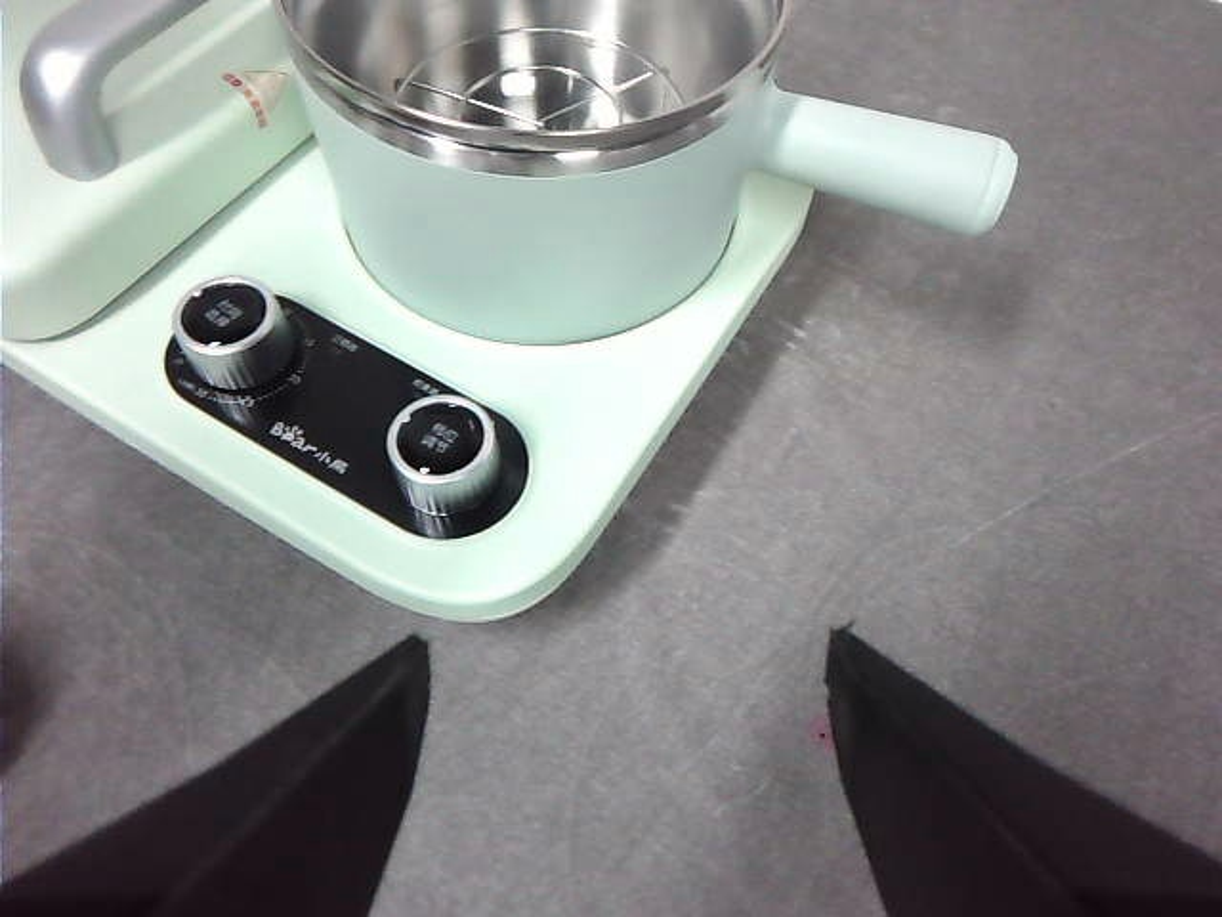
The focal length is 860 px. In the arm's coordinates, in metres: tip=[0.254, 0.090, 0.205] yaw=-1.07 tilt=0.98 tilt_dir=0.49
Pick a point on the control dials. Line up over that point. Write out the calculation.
Control dials: pixel (443, 446)
Where the gripper would land: (615, 880)
Error right in the picture: about -0.055 m
Error up in the picture: about 0.105 m
Picture right, in the arm's axes = (cos(yaw), sin(yaw)) = (cos(-1.07), sin(-1.07)) = (0.480, -0.877)
Picture up, in the arm's axes = (-sin(yaw), cos(yaw)) = (0.877, 0.480)
Move = error right * picture right + error up * picture up = -0.055 * (0.480, -0.877) + 0.105 * (0.877, 0.480) = (0.066, 0.099) m
Goal = tip + move = (0.254, 0.090) + (0.066, 0.099) = (0.320, 0.189) m
Distance to move = sqrt(0.066^2 + 0.099^2) = 0.119 m
Lined up before the move (within 0.02 m)? 0.119 >= 0.02, so no
